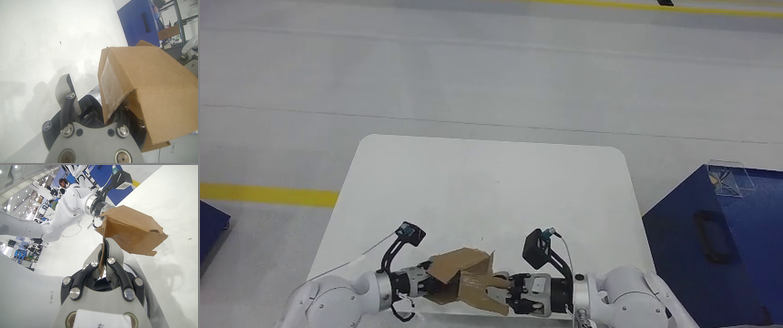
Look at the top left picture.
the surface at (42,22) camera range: 218 mm
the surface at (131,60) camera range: 86 mm
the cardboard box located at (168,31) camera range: 583 mm
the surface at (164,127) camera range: 52 mm
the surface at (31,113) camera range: 187 mm
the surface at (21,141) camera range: 166 mm
